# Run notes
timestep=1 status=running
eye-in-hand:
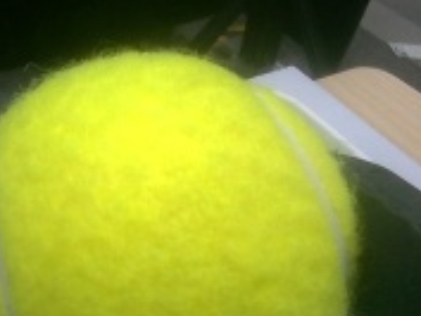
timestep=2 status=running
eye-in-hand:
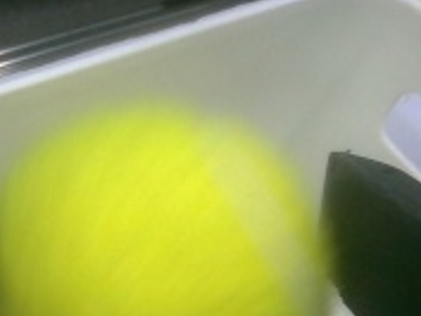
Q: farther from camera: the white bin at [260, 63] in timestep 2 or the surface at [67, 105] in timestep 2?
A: the white bin at [260, 63] in timestep 2
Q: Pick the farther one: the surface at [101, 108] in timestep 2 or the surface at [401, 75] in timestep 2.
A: the surface at [401, 75] in timestep 2
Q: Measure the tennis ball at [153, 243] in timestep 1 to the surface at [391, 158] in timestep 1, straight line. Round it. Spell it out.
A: thirty-three centimetres
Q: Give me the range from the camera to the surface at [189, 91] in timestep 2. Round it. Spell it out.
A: fifteen centimetres
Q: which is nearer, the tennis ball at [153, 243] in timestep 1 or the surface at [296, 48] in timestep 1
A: the tennis ball at [153, 243] in timestep 1
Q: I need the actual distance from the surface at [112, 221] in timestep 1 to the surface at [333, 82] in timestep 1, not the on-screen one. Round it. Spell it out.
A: forty-two centimetres
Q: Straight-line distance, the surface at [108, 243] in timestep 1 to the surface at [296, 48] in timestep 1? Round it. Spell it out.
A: one hundred sixty-eight centimetres
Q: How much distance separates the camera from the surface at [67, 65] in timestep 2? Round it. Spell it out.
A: twelve centimetres
